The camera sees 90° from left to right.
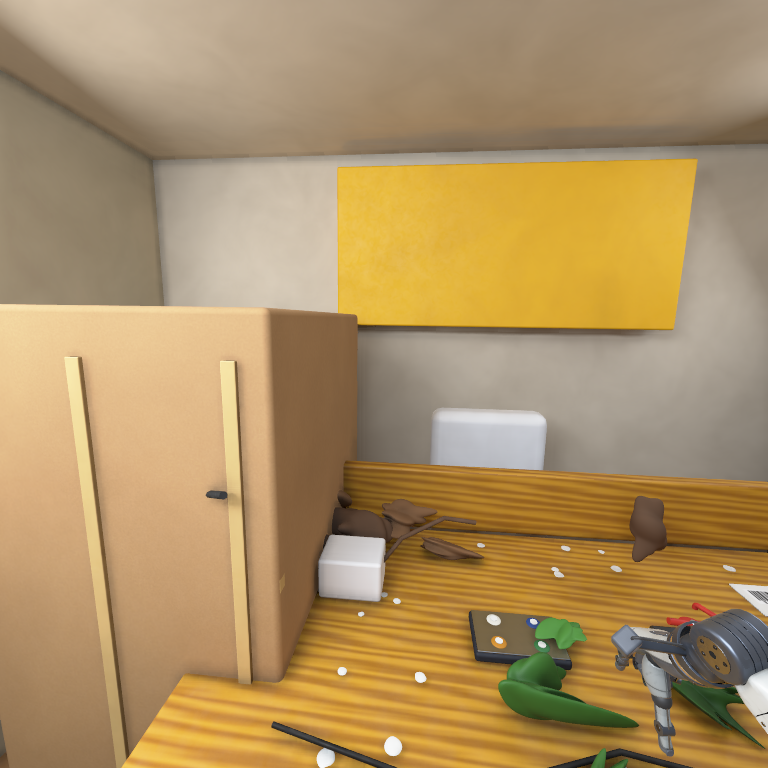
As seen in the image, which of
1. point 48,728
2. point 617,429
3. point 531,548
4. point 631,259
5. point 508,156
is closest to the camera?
point 48,728

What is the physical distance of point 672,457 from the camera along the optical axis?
1971 millimetres

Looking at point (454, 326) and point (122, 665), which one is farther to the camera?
point (454, 326)

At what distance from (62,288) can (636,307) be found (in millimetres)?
2425

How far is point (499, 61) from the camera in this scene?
3.901 feet

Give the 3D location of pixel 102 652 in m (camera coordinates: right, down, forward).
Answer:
(-0.634, 0.605, 0.857)

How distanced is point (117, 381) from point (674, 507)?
1.732 meters

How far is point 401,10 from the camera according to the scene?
99.8cm

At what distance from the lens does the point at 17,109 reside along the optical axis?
1.323 m

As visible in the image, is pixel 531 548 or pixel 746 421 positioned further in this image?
pixel 746 421

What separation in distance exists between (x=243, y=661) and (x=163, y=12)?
1.629m

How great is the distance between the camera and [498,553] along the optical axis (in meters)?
1.313

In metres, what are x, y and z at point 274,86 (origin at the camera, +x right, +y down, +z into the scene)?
(-0.384, -1.043, 1.335)

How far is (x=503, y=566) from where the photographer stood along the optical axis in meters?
1.244

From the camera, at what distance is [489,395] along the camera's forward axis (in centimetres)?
201.1

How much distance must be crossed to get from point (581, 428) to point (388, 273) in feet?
4.194

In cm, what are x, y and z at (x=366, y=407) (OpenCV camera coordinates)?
(-9.6, 12.9, 208.8)

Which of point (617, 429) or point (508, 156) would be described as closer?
point (508, 156)

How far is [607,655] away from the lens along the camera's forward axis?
3.009 ft

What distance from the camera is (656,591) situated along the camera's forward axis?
3.735ft

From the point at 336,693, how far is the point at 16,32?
76.76 inches

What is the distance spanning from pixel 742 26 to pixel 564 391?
1.378m

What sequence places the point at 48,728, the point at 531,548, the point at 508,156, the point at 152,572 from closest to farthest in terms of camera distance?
1. the point at 152,572
2. the point at 48,728
3. the point at 531,548
4. the point at 508,156
